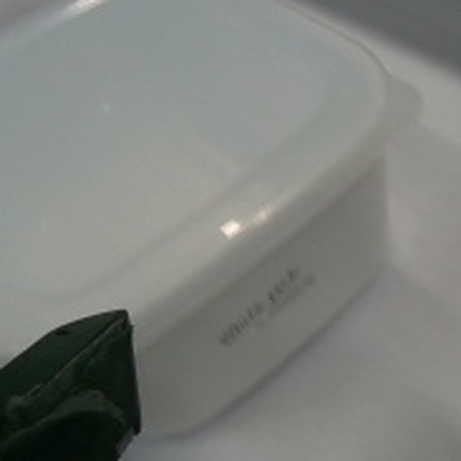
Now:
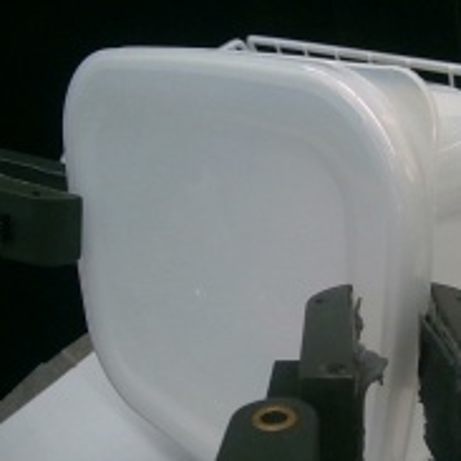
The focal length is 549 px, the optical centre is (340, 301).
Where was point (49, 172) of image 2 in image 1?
moved
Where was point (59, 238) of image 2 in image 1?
moved
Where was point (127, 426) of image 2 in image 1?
out of view
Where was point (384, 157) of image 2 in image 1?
out of view
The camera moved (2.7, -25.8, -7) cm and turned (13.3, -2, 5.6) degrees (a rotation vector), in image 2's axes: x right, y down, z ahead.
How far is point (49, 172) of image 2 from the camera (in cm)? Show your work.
Same point in image 1: it moved, so can't triangulate
Depth ≈ 18.4 cm
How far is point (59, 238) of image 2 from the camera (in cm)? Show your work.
Same point in image 1: it moved, so can't triangulate
Depth ≈ 16.6 cm
